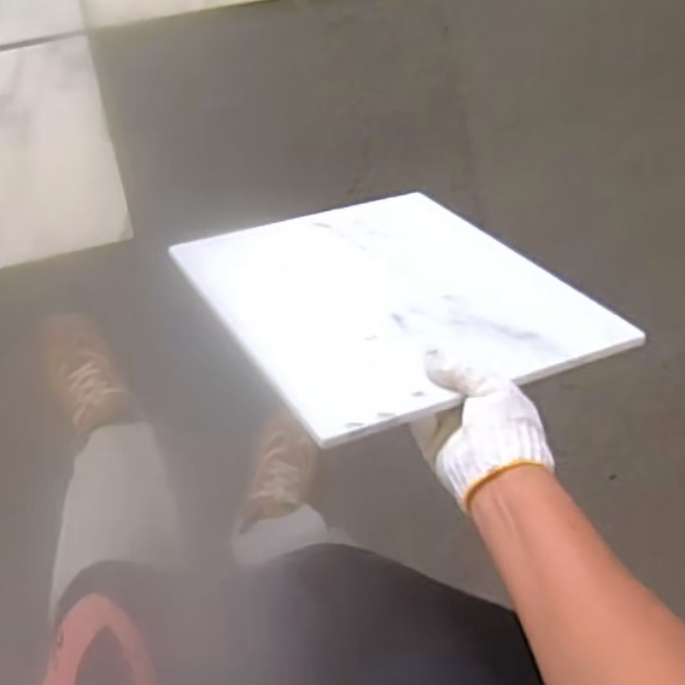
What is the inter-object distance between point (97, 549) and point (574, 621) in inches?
20.82

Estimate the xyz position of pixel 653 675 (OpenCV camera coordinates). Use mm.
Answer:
(148, 162, 441)

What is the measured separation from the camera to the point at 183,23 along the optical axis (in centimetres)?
101.0

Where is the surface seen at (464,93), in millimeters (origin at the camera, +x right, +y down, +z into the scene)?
(190, -414, 1268)

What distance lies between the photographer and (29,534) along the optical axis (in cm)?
103.9

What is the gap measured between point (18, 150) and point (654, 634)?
91.2 centimetres

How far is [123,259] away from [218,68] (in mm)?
317

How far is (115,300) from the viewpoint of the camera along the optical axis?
1.06 metres

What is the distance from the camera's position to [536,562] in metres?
0.51

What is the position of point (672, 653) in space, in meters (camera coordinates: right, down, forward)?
(0.158, 0.151, 0.442)

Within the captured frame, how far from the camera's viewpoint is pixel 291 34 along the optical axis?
43.90 inches

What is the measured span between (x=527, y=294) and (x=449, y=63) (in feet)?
2.17

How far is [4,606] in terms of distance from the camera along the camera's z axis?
3.411ft

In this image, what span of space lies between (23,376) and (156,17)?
1.780 ft

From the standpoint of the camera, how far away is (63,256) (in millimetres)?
1022

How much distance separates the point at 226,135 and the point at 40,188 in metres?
0.29

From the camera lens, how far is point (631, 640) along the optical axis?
17.95 inches

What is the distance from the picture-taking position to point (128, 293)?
3.486 ft
